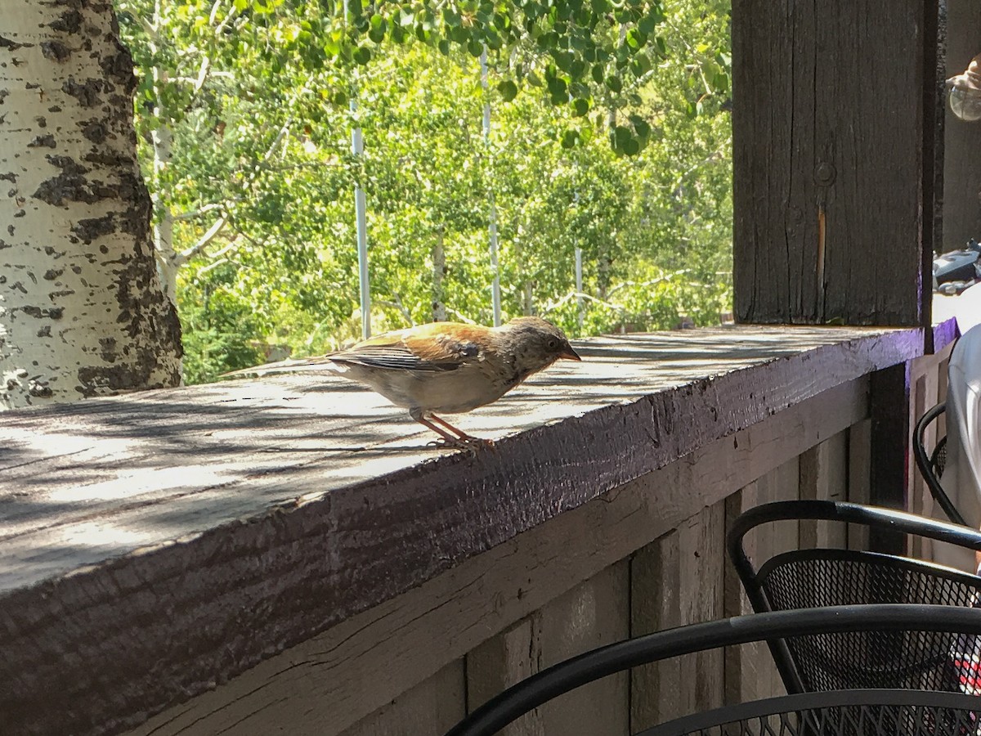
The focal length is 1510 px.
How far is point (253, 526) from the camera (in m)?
0.475
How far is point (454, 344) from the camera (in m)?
0.638
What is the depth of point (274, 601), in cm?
48.2
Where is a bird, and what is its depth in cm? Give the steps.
Pixel: (443, 367)
Edge pixels: (222, 376), (579, 358)
Size in pixels = √((579 - 222)² + (376 - 358)²) = 357 px
Real size ≈ 15.0 cm
Depth = focal length · real size / size in pixels = 1510 · 15.0 / 357 = 63.4 cm
